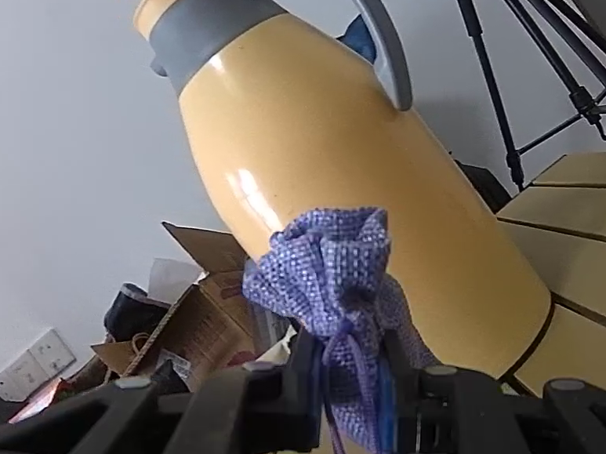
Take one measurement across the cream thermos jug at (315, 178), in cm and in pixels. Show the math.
True span ≈ 13.2 cm
Opposite edges: (230, 228), (419, 118)
Span in pixels = √((419 - 230)² + (228 - 118)²) = 219 px
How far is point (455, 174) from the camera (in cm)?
34.8
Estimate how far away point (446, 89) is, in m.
1.236
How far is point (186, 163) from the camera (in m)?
1.203
